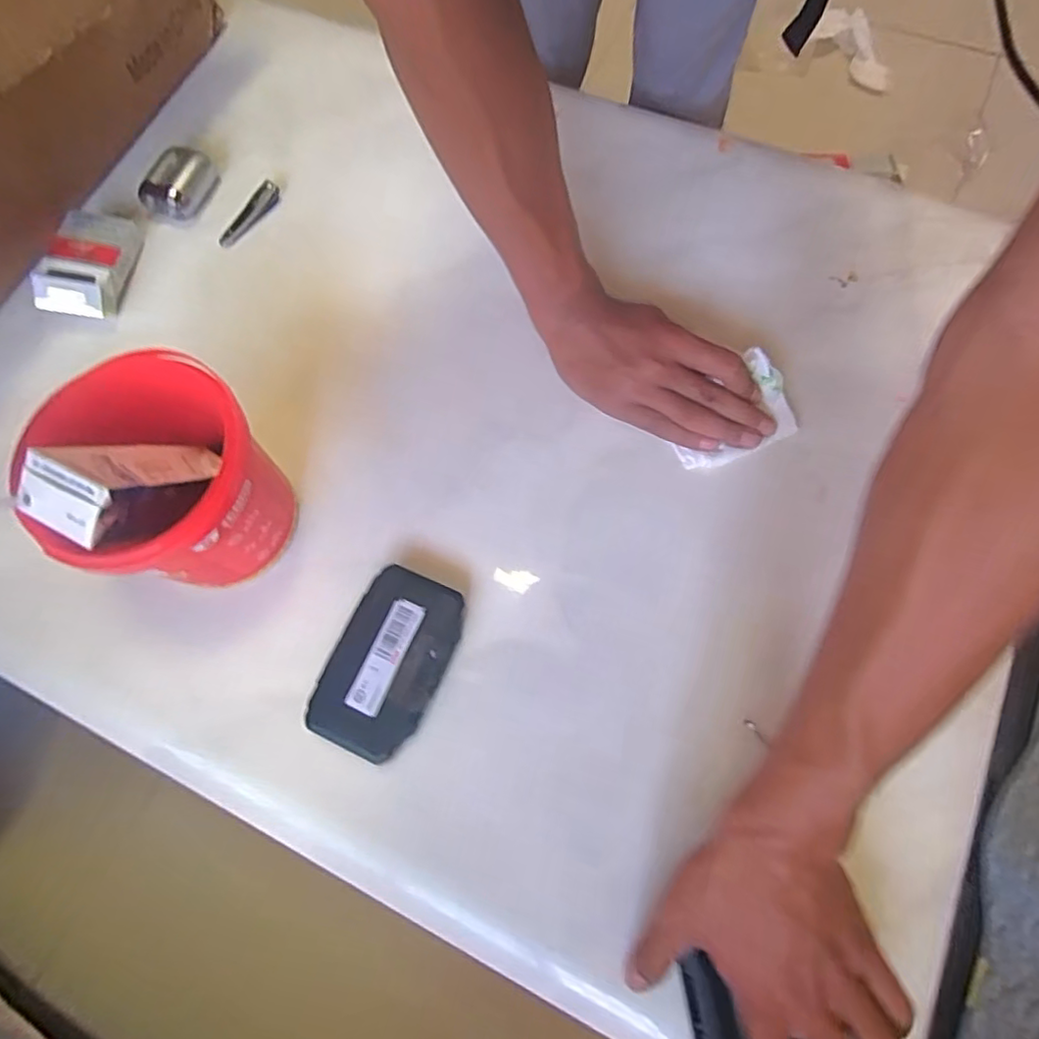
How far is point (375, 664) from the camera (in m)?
0.408
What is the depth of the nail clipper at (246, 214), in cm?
55.8
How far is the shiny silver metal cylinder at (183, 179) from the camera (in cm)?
56.1
